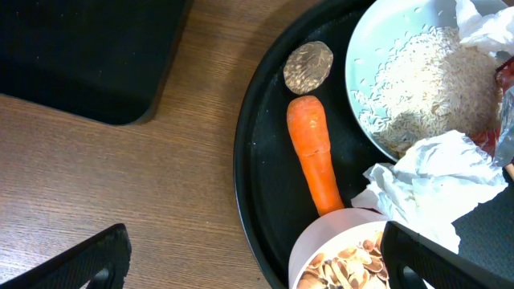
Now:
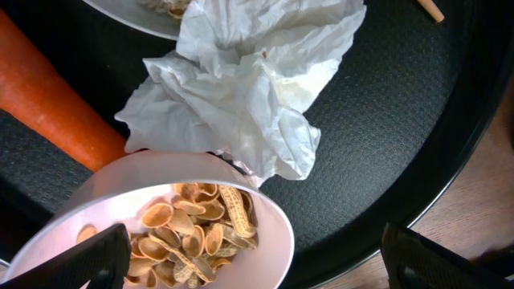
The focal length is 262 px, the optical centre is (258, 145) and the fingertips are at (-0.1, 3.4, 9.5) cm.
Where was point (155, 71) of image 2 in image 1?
[380, 171]
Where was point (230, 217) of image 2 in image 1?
[385, 273]
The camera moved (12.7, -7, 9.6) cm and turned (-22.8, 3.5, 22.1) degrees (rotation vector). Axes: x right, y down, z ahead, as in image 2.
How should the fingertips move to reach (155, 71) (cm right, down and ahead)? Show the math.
Match in image 1: (380, 171)
Lens distortion: small
With the camera's turn undone = (380, 171) rotated by (22.8, -3.5, -22.1) degrees = (350, 19)
Disparity in x = 350 − 155 = 195 px
Pixels from centre = 350 − 258 = 92 px
Depth = (focal length × move right − pixels from centre × move ahead) ÷ disparity = (262 × 12.7 − 92 × 9.6) ÷ 195 = (3327.4 − 883.2) ÷ 195 = 2444.2 ÷ 195 = 12.5 cm
Right of the camera = (x − centre x) × depth ÷ focal length = (155 − 258) × 12.5 ÷ 262 = -4.9 cm
Down from the camera = (y − centre y) × depth ÷ focal length = (71 − 145) × 12.5 ÷ 262 = -3.5 cm
Offset = (right, down, depth) − fingertips = (-4.9, -3.5, 12.5) − (-0.1, 3.4, 9.5) = (-4.8, -6.9, 3.0) cm
Between the fingers? no
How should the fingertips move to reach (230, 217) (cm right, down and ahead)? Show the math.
Match in image 1: (385, 273)
Lens distortion: small
With the camera's turn undone = (385, 273) rotated by (22.8, -3.5, -22.1) degrees = (374, 113)
Disparity in x = 374 − 230 = 144 px
Pixels from centre = 374 − 258 = 116 px
Depth = (focal length × move right − pixels from centre × move ahead) ÷ disparity = (262 × 12.7 − 116 × 9.6) ÷ 144 = (3327.4 − 1113.6) ÷ 144 = 2213.8 ÷ 144 = 15.4 cm
Right of the camera = (x − centre x) × depth ÷ focal length = (230 − 258) × 15.4 ÷ 262 = -1.6 cm
Down from the camera = (y − centre y) × depth ÷ focal length = (217 − 145) × 15.4 ÷ 262 = 4.2 cm
Offset = (right, down, depth) − fingertips = (-1.6, 4.2, 15.4) − (-0.1, 3.4, 9.5) = (-1.5, 0.8, 5.9) cm
Between the fingers? no
